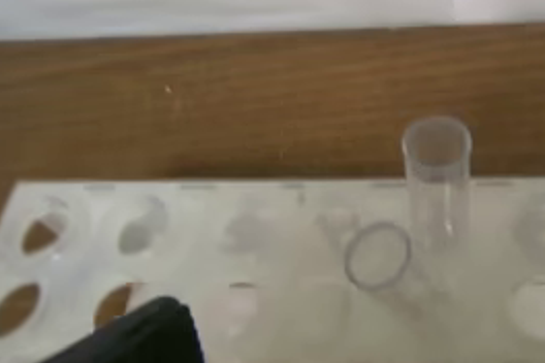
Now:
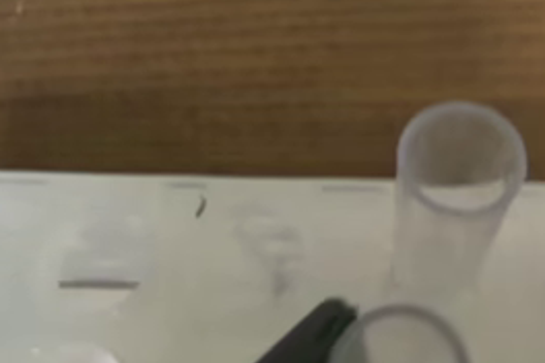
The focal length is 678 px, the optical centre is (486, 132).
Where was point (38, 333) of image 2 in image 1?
[211, 275]
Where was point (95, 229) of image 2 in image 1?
[242, 216]
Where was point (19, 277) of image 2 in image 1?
[201, 243]
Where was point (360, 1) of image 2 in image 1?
[413, 85]
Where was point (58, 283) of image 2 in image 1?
[222, 247]
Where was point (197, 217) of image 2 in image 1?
[299, 206]
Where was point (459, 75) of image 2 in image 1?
[487, 135]
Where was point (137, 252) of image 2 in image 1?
[266, 228]
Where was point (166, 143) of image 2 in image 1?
hidden
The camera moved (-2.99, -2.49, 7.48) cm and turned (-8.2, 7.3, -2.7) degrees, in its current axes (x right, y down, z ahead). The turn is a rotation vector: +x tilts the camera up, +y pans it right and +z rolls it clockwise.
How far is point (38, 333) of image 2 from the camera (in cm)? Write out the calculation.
In image 1: (211, 275)
Lens distortion: small
Without the rotation = (211, 275) rotated by (8.2, -7.3, 2.7) degrees = (106, 166)
Parallax in y = 166 - 333 = -167 px
Pixels from centre = 166 - 132 = 34 px
Depth = (focal length × move down - pixels from centre × move ahead) / parallax = (678 × (-2.49) - 34 × 7.48) / (-167) = (-1688.22 - 254.32) / (-167) = -1942.54 / (-167) = 11.6 cm
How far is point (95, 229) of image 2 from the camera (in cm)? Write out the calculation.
In image 1: (242, 216)
Lens distortion: small
Without the rotation = (242, 216) rotated by (8.2, -7.3, 2.7) degrees = (139, 106)
Parallax in y = 106 - 229 = -123 px
Pixels from centre = 106 - 132 = -26 px
Depth = (focal length × move down - pixels from centre × move ahead) / parallax = (678 × (-2.49) - (-26) × 7.48) / (-123) = (-1688.22 - (-194.48)) / (-123) = -1493.74 / (-123) = 12.1 cm
